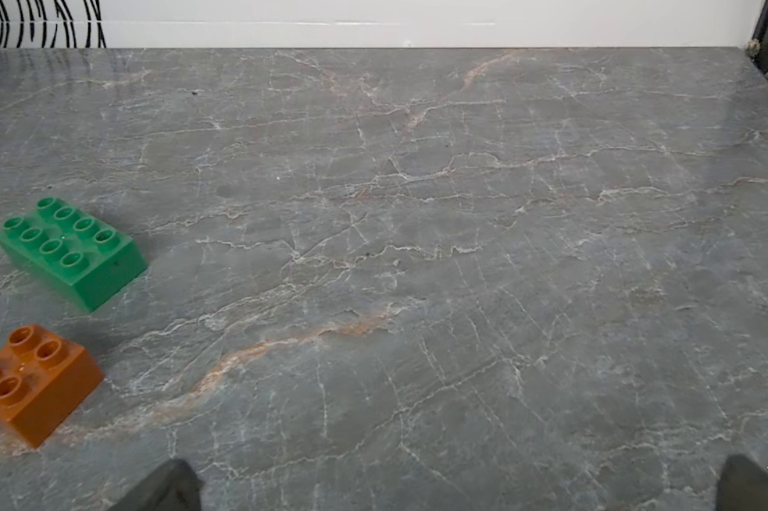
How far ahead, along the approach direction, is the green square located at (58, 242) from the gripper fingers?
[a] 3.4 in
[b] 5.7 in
b
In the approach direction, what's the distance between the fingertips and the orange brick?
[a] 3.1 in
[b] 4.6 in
a
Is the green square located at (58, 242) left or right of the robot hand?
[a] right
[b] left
b
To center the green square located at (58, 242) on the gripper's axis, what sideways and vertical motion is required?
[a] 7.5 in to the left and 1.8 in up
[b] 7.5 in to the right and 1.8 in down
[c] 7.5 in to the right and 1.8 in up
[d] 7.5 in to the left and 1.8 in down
d
